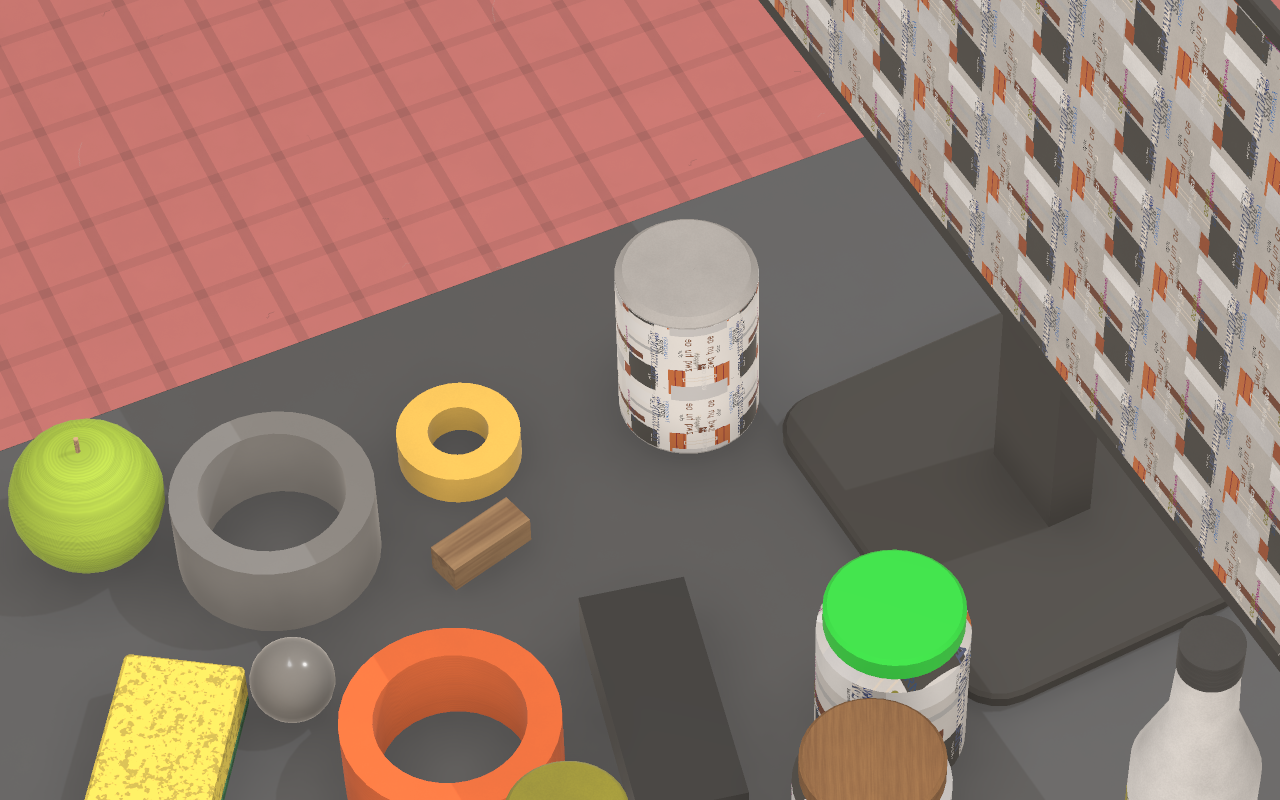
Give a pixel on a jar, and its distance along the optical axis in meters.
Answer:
(896, 640), 2.057 meters

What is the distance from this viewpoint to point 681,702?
2135mm

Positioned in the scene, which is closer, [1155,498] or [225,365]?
[1155,498]

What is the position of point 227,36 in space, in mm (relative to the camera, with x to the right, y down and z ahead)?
(-318, -280, 3335)

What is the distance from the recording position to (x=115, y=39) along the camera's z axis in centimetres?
333.5

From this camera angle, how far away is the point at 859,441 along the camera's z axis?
2.26m

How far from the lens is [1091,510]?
2230 millimetres

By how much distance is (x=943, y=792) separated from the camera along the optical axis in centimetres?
203.1

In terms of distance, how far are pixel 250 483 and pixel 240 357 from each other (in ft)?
2.91

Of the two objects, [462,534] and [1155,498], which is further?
[462,534]

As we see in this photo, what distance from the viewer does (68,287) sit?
317.6 cm

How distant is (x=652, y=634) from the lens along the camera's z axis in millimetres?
2161

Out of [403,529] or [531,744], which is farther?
[403,529]

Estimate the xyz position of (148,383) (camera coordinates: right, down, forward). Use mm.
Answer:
(-354, -12, 3117)

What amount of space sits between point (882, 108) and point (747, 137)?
42.44 inches

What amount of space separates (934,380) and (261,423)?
35.6cm

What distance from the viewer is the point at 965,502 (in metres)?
2.23

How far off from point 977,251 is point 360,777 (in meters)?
0.40
